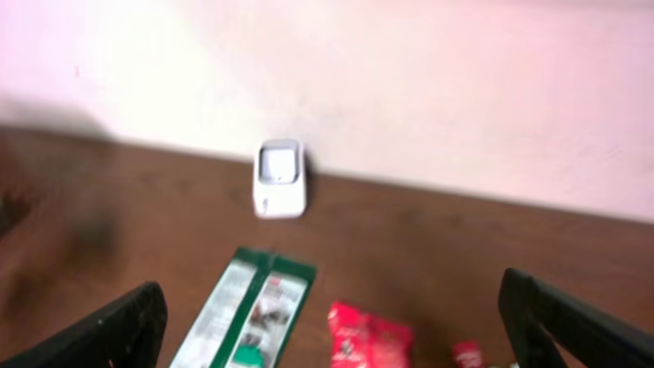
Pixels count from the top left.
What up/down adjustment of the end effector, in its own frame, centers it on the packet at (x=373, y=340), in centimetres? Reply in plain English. In the gripper frame, the vertical correction needed to align with the packet at (x=373, y=340) is 28.8 cm down.
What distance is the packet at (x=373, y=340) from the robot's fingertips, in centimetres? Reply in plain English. The packet at (x=373, y=340) sits 37.2 cm from the gripper's fingertips.
